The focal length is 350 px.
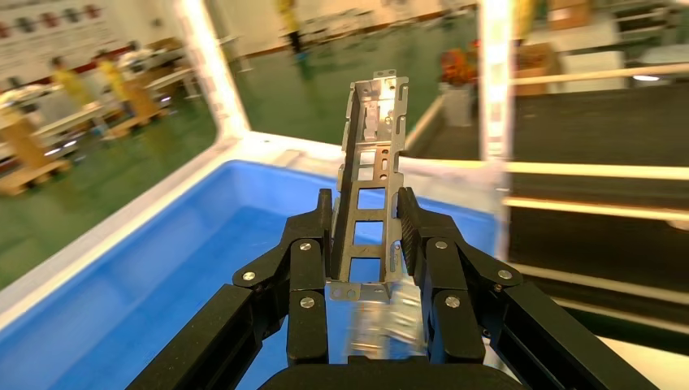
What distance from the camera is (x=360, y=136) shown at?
7.68 inches

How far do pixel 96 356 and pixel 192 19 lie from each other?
19.64 inches

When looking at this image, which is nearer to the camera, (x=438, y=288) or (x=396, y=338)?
(x=438, y=288)

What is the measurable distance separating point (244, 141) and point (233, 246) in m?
0.288

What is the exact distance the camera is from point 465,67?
1294mm

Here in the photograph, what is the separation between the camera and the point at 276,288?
0.360 ft

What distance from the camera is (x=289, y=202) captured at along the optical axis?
475 mm

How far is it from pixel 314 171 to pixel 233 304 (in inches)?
19.19

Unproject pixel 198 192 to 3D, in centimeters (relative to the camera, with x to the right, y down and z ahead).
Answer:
(-19.1, -0.8, 45.9)

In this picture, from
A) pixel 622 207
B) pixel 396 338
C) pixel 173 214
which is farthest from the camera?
pixel 622 207

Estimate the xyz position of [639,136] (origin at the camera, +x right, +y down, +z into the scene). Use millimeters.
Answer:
(842, -181, 1002)

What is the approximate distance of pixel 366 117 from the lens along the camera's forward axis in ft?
0.663

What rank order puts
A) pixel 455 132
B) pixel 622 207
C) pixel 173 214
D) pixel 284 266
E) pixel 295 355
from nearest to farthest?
pixel 295 355 < pixel 284 266 < pixel 173 214 < pixel 622 207 < pixel 455 132

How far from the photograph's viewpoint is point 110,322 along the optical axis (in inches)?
14.68

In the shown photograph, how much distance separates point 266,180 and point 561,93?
1.418m

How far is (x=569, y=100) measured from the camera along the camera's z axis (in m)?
1.336

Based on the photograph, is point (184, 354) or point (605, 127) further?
point (605, 127)

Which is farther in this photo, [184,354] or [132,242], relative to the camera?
[132,242]

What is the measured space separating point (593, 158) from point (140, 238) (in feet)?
3.543

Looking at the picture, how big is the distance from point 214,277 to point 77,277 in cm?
13.0

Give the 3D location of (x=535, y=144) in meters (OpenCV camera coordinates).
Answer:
(0.587, -0.171, 1.089)

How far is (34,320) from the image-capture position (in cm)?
32.1

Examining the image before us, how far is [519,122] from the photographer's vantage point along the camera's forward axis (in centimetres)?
125.1
